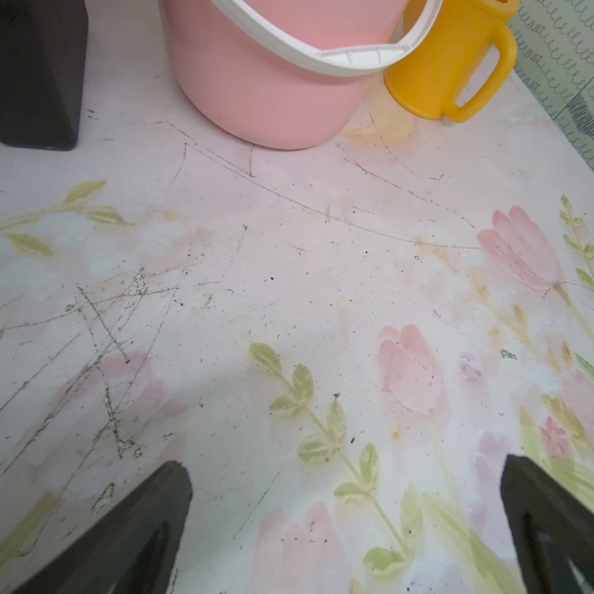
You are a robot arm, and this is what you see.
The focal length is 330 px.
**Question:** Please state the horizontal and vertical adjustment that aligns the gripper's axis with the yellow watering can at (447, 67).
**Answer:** right: 10.8 cm / up: 12.6 cm

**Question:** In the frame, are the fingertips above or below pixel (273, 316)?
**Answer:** below

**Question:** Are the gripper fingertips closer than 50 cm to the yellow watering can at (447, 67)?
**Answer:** yes

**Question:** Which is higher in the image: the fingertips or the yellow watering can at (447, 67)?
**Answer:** the yellow watering can at (447, 67)

